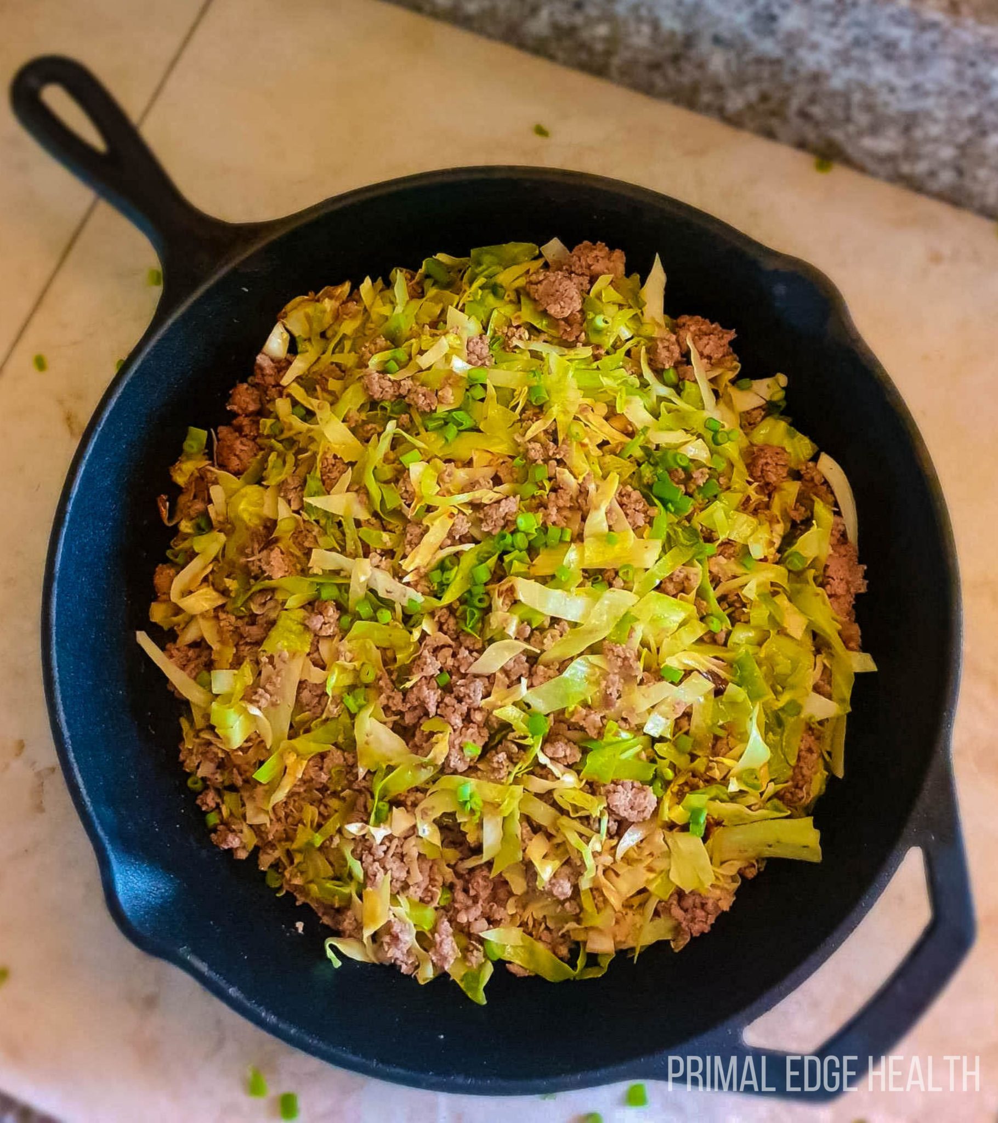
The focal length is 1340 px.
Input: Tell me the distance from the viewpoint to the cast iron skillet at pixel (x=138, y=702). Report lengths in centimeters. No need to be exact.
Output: The cast iron skillet at pixel (x=138, y=702) sits about 50 cm away.
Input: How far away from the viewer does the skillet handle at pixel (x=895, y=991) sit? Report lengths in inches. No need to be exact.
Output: It's 17 in away.
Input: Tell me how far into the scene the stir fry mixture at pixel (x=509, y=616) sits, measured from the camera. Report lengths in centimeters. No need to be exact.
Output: Estimated at 47 cm.
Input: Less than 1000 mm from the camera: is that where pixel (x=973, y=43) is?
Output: yes
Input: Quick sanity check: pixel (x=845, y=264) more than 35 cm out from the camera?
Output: yes
